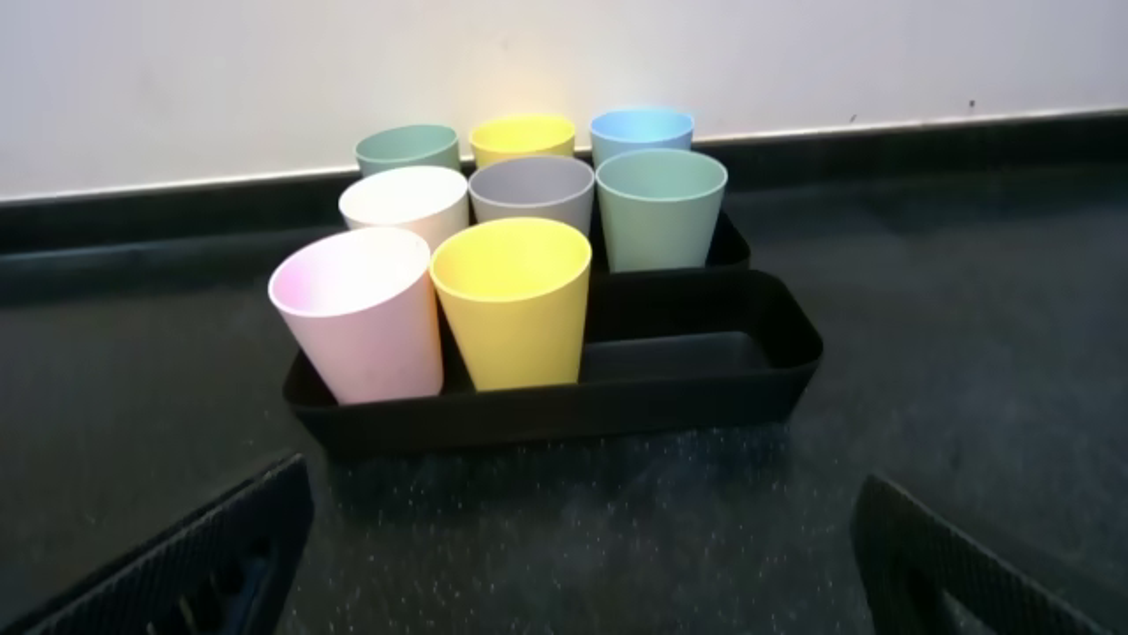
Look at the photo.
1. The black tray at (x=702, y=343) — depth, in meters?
Around 0.337 meters
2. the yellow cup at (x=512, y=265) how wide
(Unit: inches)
Around 2.4 inches
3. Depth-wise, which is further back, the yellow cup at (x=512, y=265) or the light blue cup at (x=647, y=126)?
The light blue cup
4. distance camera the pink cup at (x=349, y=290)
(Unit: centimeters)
Around 29.9 centimeters
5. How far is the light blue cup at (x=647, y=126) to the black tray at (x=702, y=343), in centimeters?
Around 19.2 centimeters
